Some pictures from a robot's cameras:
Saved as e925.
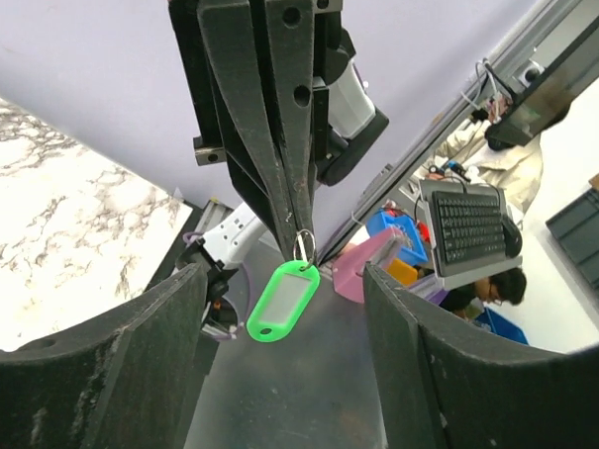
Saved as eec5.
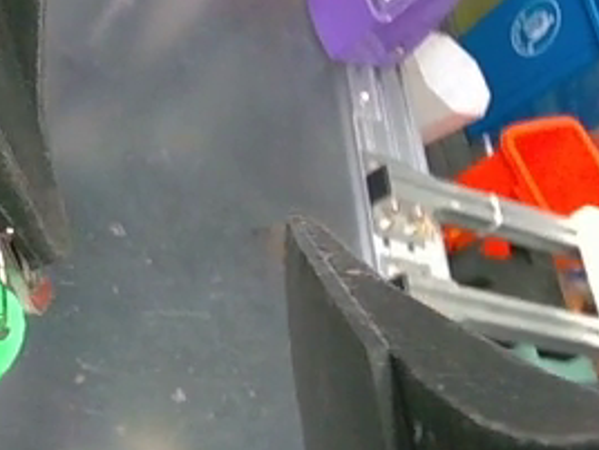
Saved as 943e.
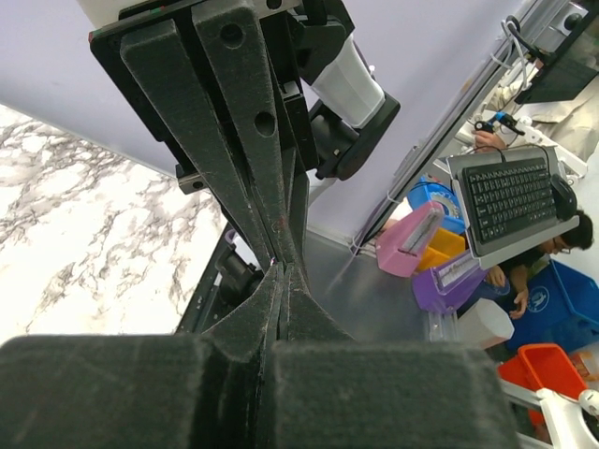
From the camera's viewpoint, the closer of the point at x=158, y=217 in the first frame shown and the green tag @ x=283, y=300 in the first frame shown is the green tag @ x=283, y=300 in the first frame shown.
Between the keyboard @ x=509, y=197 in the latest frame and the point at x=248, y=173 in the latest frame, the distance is 642 mm.
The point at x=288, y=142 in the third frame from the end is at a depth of 177 mm.
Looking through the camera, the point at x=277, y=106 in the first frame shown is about 176 mm away.
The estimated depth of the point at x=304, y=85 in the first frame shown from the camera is 175 mm.
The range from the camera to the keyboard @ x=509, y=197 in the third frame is 656 mm.
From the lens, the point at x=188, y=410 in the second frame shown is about 623 mm away.
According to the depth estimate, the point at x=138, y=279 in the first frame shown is 667 mm from the camera.
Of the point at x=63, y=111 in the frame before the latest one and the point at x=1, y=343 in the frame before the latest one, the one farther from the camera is the point at x=63, y=111 in the frame before the latest one.
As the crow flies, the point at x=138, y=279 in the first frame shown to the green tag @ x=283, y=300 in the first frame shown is 567 mm.
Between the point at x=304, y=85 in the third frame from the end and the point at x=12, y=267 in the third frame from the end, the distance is 581 mm.
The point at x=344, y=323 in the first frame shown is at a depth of 897 mm.
